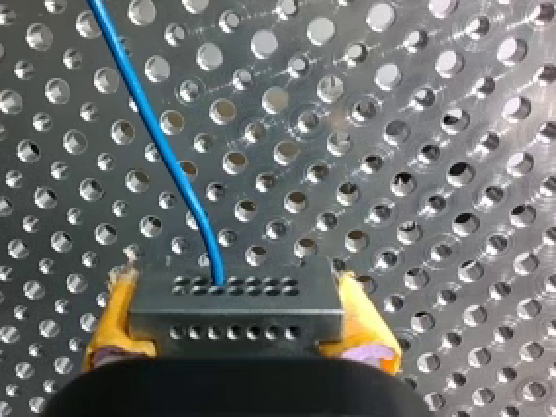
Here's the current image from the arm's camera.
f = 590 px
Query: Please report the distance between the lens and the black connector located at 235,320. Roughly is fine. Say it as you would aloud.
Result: one hundred eleven millimetres
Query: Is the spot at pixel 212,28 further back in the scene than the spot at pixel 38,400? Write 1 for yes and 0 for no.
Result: 0
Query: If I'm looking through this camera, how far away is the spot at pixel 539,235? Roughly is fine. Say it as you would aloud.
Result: two hundred thirty millimetres
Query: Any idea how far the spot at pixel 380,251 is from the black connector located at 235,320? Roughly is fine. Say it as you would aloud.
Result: one hundred thirty-three millimetres
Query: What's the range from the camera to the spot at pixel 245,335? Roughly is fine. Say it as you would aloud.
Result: one hundred twelve millimetres
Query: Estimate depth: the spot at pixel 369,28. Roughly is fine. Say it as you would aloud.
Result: two hundred five millimetres
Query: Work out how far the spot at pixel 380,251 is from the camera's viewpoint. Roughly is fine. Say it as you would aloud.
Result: two hundred thirty-five millimetres
